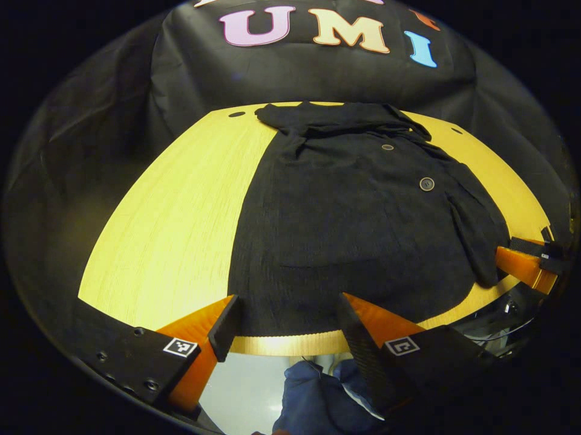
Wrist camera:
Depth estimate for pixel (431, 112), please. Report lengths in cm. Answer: The camera is 62.7 cm from pixel (431, 112).
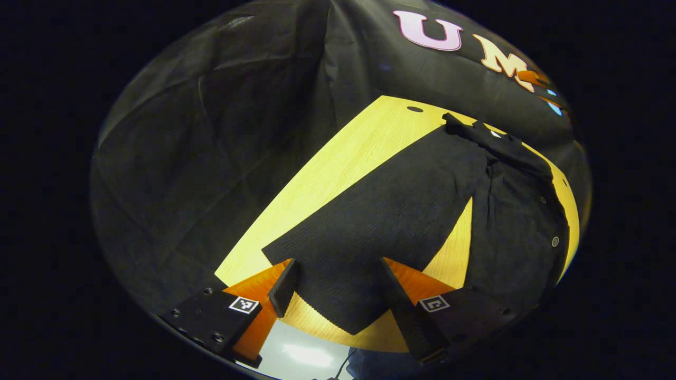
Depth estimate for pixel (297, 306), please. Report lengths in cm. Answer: The camera is 10.5 cm from pixel (297, 306).
